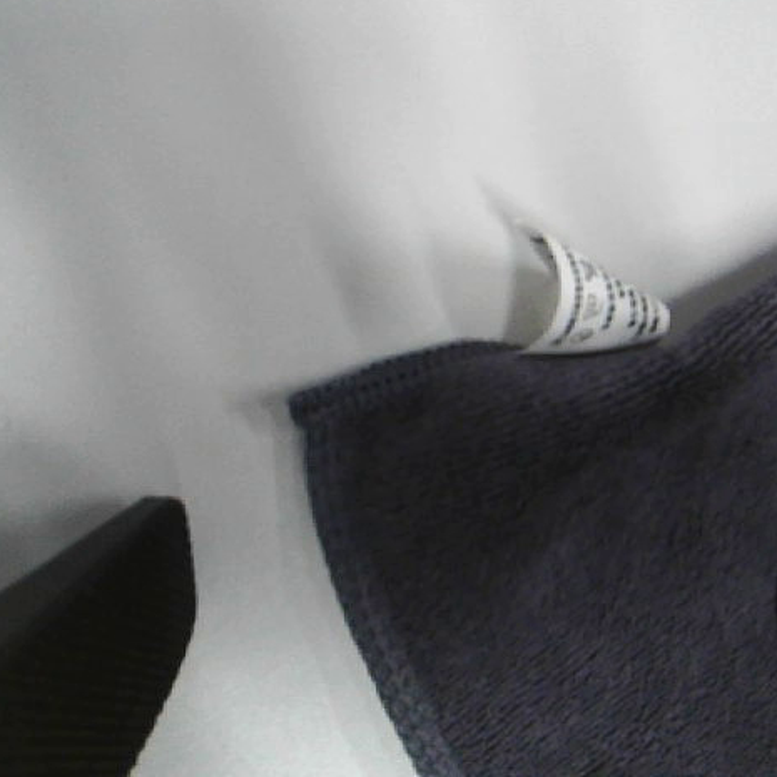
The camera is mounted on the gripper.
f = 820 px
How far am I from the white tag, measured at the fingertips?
Around 1.7 in.
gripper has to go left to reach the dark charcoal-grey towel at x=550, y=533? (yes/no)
No.
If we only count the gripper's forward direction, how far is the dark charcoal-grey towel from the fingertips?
Around 0.9 in.
